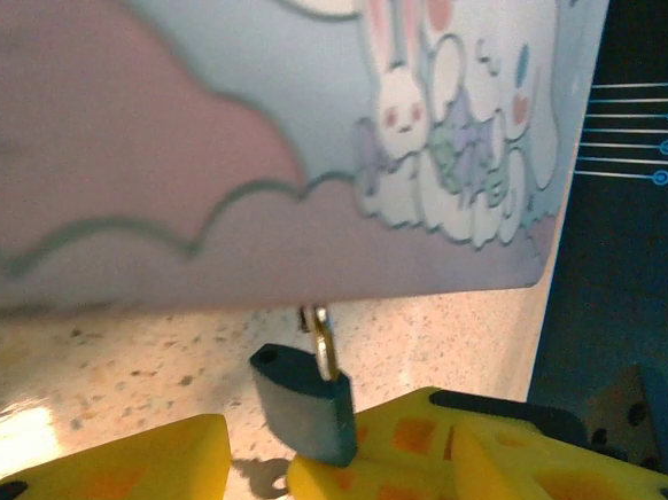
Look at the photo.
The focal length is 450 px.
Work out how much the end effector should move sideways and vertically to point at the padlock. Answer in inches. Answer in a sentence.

The move is 0.3 inches to the left and 0.2 inches up.

